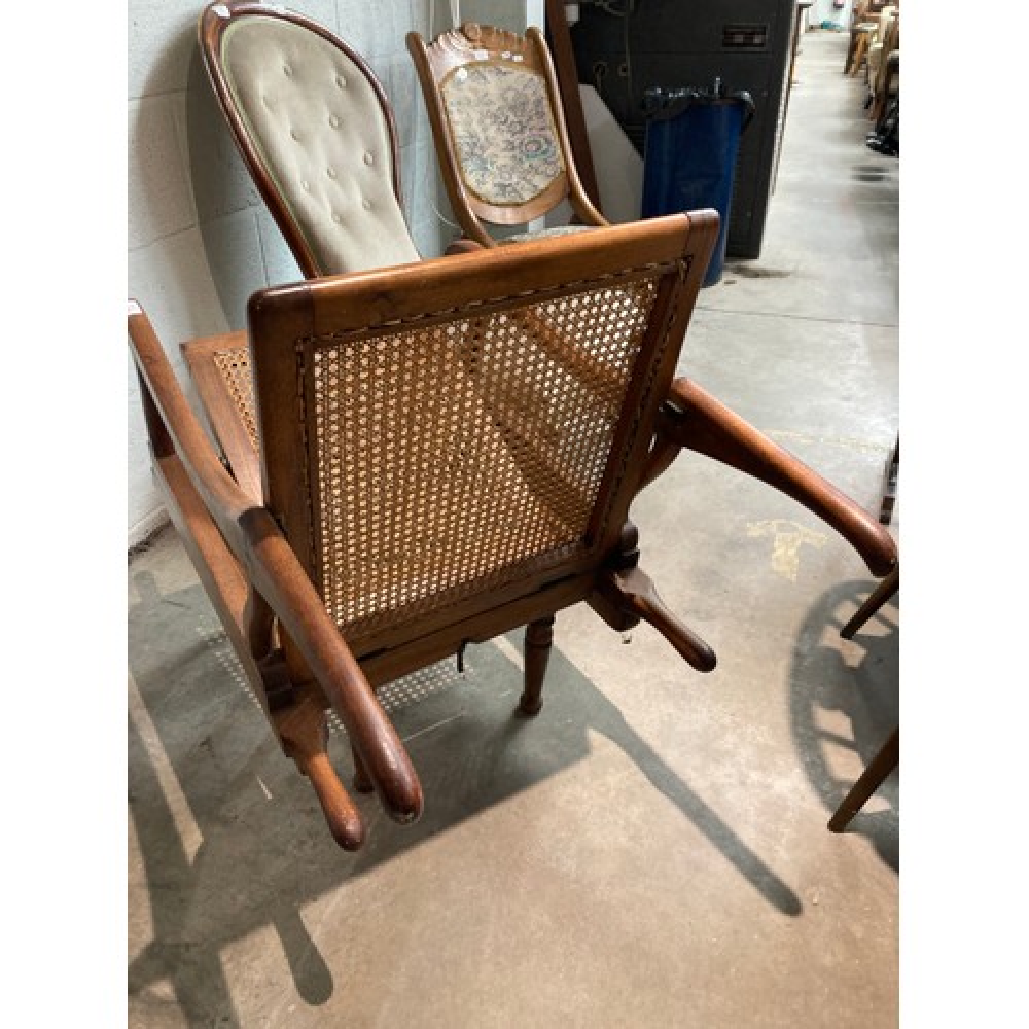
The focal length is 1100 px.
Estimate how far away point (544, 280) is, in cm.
119.1
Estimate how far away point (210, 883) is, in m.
1.719
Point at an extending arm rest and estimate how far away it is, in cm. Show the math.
Position in the image: (272, 575)
Endpoints: (128, 320), (416, 813)
Span in pixels = sqrt((416 - 128)^2 + (813 - 320)^2) = 571 px
True span: about 61.3 cm
Distance = focal length * true span / span in pixels = 1100 * 61.3 / 571 = 118.1 cm
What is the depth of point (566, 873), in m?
1.745
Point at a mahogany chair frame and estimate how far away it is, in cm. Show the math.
Position in the image: (289, 497)
Endpoints: (215, 595), (678, 355)
Span in pixels = sqrt((678 - 215)^2 + (595 - 355)^2) = 522 px
True span: about 62.2 cm
Distance = focal length * true span / span in pixels = 1100 * 62.2 / 522 = 131.1 cm
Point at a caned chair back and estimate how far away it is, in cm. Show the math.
Position in the image: (468, 422)
Endpoints: (299, 554), (711, 229)
Span in pixels = sqrt((711 - 299)^2 + (554 - 229)^2) = 525 px
True span: about 62.2 cm
Distance = focal length * true span / span in pixels = 1100 * 62.2 / 525 = 130.3 cm
